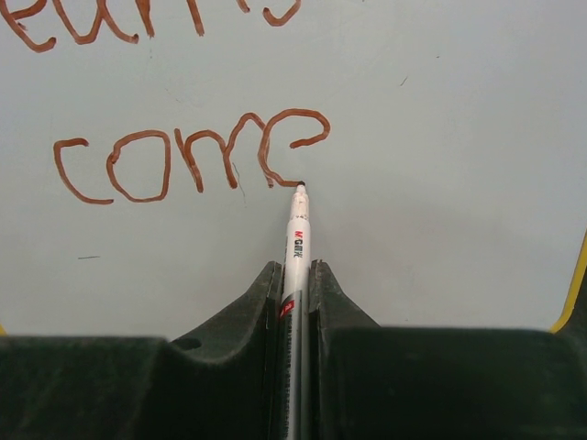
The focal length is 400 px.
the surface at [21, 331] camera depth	0.25 meters
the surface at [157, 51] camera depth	0.17 meters
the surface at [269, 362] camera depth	0.09 meters
